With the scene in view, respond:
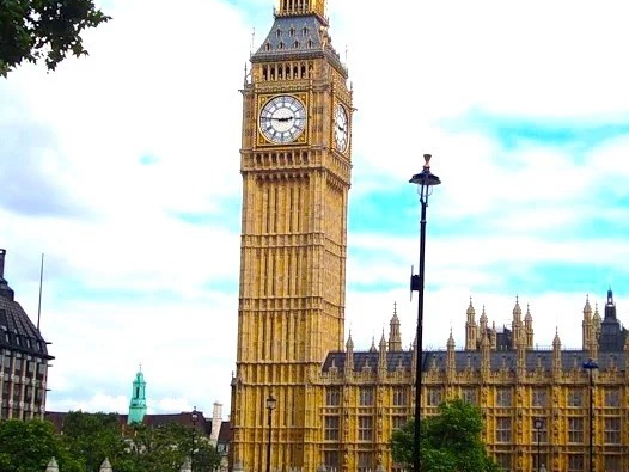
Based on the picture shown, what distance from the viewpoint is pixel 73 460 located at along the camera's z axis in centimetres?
7642

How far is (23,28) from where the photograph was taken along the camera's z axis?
1825 cm

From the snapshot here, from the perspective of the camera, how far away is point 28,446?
7360 centimetres

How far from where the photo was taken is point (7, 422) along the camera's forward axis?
75.7 meters

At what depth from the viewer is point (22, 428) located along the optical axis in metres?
74.7

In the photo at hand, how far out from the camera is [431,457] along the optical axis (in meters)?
77.1
